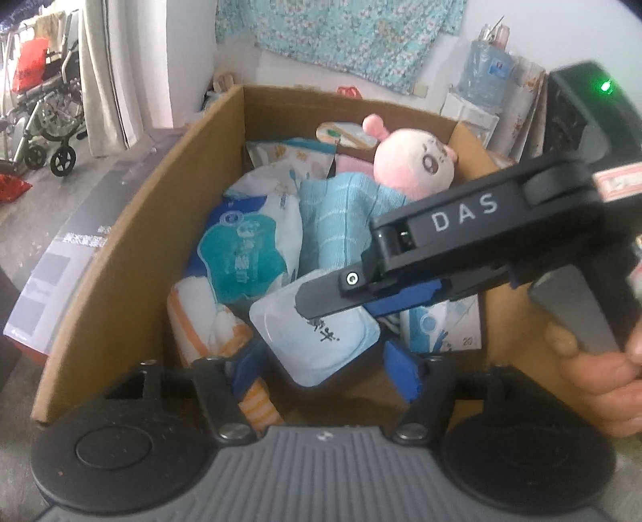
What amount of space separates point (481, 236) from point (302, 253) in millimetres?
176

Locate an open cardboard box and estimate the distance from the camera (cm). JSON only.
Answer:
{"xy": [120, 249], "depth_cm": 12.8}

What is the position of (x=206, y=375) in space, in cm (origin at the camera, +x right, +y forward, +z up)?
(-3.8, 8.7, -3.2)

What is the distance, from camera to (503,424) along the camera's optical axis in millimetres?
56

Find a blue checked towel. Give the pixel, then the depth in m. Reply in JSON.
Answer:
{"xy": [337, 217], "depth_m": 0.247}

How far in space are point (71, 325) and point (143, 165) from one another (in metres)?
0.47

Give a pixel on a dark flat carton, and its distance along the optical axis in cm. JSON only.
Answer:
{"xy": [68, 257], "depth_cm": 30.3}

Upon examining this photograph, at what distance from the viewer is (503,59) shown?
1077 mm

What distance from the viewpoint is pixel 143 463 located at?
0.04 meters

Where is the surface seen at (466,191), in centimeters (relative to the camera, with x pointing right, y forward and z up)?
(4.0, 7.6, 2.4)

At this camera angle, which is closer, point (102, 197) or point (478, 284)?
point (478, 284)

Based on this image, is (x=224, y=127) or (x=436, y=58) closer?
(x=224, y=127)

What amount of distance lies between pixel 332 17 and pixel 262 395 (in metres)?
1.81

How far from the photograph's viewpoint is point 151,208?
15.6cm

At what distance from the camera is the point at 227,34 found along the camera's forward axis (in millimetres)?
1264

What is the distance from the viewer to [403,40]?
4.167 feet

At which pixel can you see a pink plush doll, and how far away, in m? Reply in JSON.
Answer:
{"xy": [413, 164], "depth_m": 0.264}

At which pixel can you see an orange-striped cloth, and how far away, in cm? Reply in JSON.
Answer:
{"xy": [204, 321], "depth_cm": 17.3}

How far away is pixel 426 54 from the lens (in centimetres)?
131.1

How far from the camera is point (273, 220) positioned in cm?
24.2

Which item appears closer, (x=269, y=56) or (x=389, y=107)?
(x=389, y=107)

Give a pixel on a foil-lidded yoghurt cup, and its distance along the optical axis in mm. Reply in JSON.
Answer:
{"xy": [321, 341], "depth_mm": 171}

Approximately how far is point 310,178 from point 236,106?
123 millimetres
